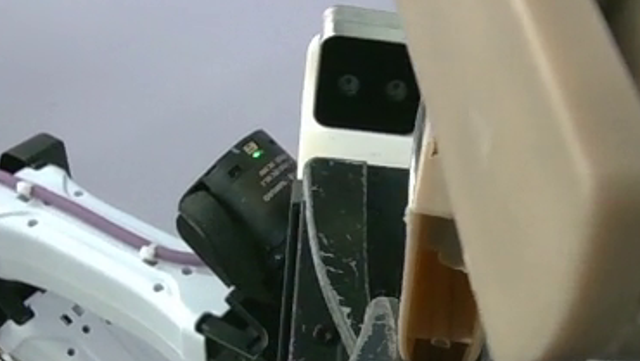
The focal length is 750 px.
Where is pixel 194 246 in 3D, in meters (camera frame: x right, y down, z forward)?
(-0.058, 0.032, 0.372)

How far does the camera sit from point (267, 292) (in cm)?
36.3

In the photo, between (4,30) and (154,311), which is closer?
(154,311)

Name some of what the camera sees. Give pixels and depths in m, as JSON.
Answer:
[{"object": "clip", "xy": [569, 73], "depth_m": 0.057}]

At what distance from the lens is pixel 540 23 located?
0.194 feet

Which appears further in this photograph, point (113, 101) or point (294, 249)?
point (113, 101)

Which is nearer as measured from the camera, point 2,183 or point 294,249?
point 294,249

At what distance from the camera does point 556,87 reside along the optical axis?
5.7cm

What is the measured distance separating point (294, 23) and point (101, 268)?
1.326 feet

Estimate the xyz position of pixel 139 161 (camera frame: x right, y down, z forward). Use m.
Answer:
(-0.185, -0.019, 0.836)

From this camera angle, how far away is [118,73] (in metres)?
0.811

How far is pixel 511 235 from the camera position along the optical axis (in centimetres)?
6.4

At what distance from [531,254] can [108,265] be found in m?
0.417

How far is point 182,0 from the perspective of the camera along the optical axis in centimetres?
78.5

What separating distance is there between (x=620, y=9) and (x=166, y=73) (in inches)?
30.39

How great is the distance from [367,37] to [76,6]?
23.30 inches

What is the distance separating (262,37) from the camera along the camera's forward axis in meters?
0.790

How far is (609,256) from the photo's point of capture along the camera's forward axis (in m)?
0.055
